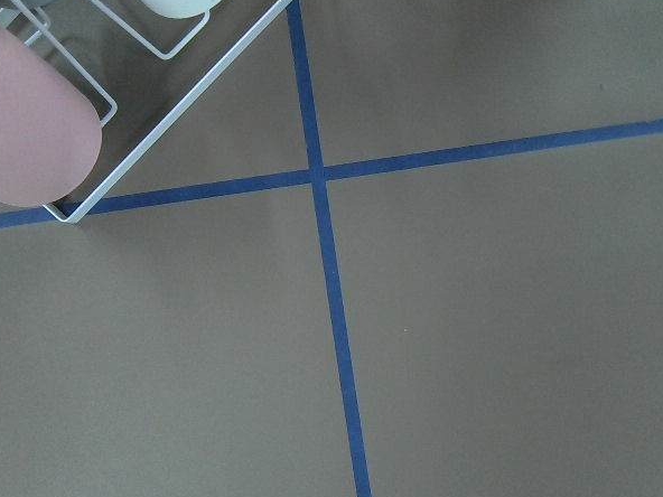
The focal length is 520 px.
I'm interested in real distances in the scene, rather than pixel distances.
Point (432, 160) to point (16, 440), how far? Approx. 34.6 cm.
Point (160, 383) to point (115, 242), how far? Approx. 10.2 cm.
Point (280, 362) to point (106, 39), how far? Approx. 25.1 cm.
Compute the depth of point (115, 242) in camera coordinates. Approx. 35.5 cm.
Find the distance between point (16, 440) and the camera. Approx. 35.1 cm.
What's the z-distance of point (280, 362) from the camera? Approx. 35.8 cm.
